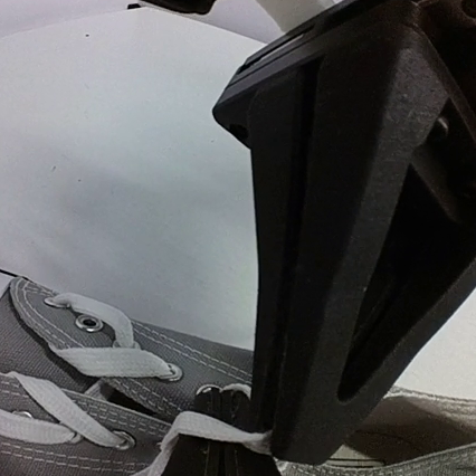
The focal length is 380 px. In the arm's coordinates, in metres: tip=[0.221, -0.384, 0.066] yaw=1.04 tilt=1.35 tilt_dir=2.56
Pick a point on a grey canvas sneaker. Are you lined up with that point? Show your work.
Grey canvas sneaker: at (29, 384)
Going straight down, the gripper lands at: (226, 403)
Gap right in the image ≈ -0.059 m
Gap up in the image ≈ 0.004 m
Image right, in the arm's axes = (cos(yaw), sin(yaw)) = (cos(1.04), sin(1.04)) = (0.506, 0.862)
Image up, in the arm's axes = (-sin(yaw), cos(yaw)) = (-0.862, 0.506)
Move = gap right × image right + gap up × image up = -0.059 × (0.506, 0.862) + 0.004 × (-0.862, 0.506) = (-0.033, -0.049) m
Goal = tip + move = (0.221, -0.384) + (-0.033, -0.049) = (0.188, -0.433) m
Distance to move = √((-0.033)² + (-0.049)²) = 0.059 m
Lined up (within 0.02 m)? 0.059 ≥ 0.02, so no
